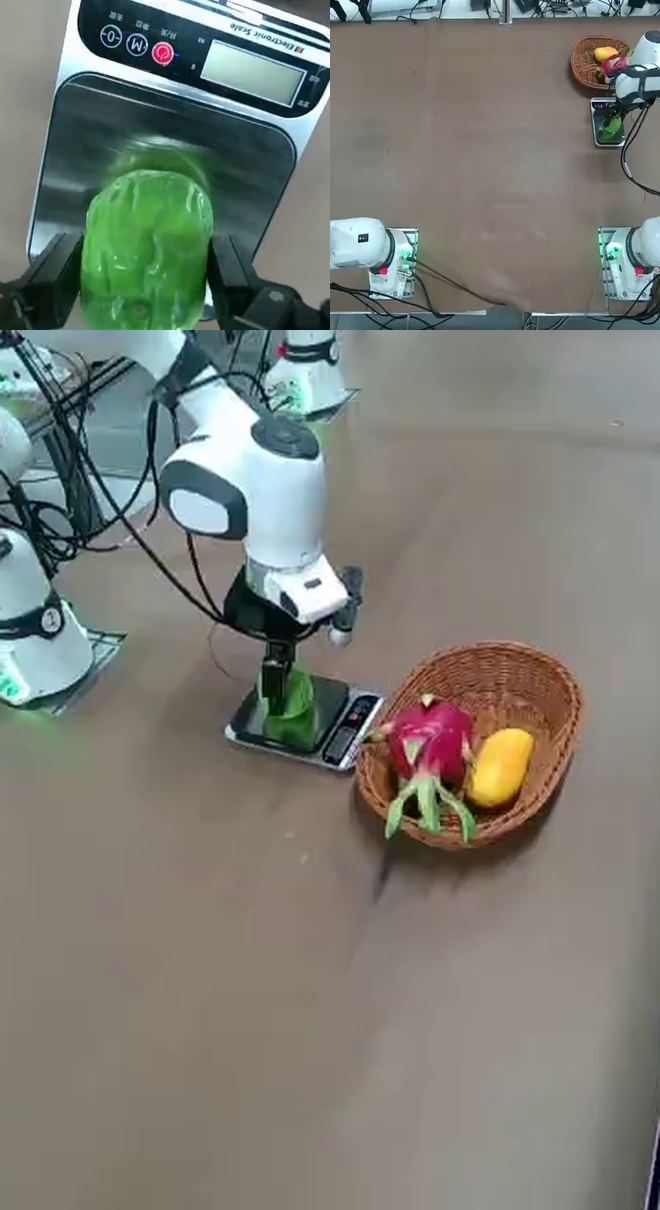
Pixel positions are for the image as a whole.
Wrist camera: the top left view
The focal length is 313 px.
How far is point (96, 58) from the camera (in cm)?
17.0
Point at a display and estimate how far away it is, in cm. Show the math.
Pixel: (254, 72)
Endpoints: (206, 58), (296, 89)
Size in the image = √((296 − 206)² + (89 − 58)²) = 95 px
Physical size ≈ 5.3 cm
Distance from the camera = focal length × physical size / size in the image = 313 × 5.3 / 95 = 17.5 cm
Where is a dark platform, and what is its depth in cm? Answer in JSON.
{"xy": [232, 168], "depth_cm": 18.2}
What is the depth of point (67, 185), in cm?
18.5
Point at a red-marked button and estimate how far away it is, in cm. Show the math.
Pixel: (163, 54)
Endpoints: (151, 53), (173, 53)
Size in the image = 173 − 151 = 22 px
Physical size ≈ 1.2 cm
Distance from the camera = focal length × physical size / size in the image = 313 × 1.2 / 22 = 17.1 cm
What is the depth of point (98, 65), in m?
0.171
